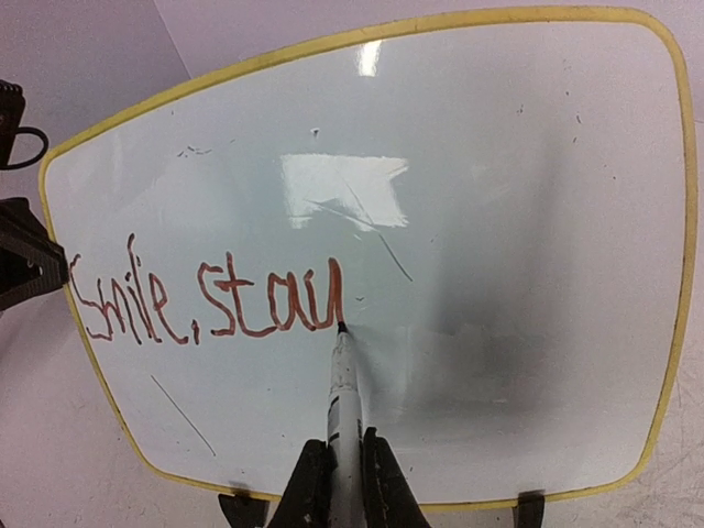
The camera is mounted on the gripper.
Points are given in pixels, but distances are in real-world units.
Based on this photo, what's the distance between the point at (653, 316) and the point at (430, 262)? Round it.
9 cm
Based on this photo, what's the distance between the point at (213, 173) and the point at (641, 187)? Round it.
15 cm
Based on this photo, what's the distance between the point at (155, 325) and the point at (174, 417)? Round it.
6 cm
i need the depth for the point at (213, 173)
Round it.
13 cm
what depth is the point at (641, 187) at
Round it.
10 cm
In this image, is the point at (155, 325) over 40 cm away from the camera?
no
Taking 20 cm as the threshold, is the point at (518, 255) beyond it from the camera?
no
